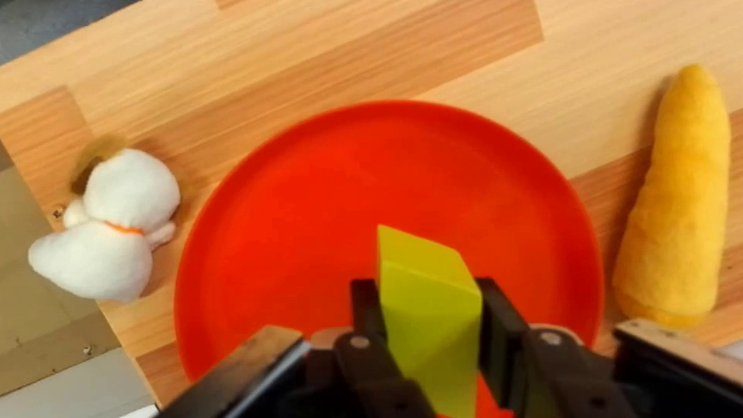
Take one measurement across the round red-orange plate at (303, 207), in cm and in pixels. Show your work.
Real size ≈ 16.6 cm
Edges: (184, 250), (586, 213)
Apparent size = sqrt((586 - 184)^2 + (250 - 213)^2) = 404 px
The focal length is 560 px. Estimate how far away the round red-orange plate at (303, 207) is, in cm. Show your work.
Distance = focal length * real size / apparent size = 560 * 16.6 / 404 = 23.0 cm
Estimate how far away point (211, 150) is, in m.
0.240
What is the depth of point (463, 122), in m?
0.223
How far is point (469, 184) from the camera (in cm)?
24.4
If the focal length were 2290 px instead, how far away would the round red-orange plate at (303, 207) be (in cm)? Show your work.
Distance = focal length * real size / apparent size = 2290 * 16.6 / 404 = 94.1 cm
